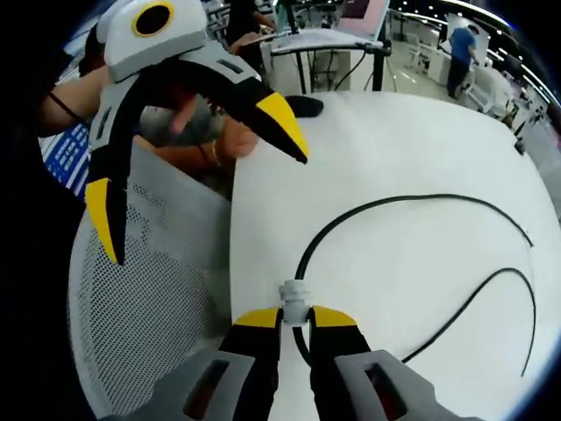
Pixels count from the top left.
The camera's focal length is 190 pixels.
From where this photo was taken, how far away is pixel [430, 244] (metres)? 0.191 m
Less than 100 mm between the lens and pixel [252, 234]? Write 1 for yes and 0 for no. 0
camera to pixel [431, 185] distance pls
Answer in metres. 0.230 m
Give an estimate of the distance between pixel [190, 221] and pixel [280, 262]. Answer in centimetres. 13.4 cm
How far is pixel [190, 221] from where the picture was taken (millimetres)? 229 mm
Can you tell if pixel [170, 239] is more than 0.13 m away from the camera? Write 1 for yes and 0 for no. 1
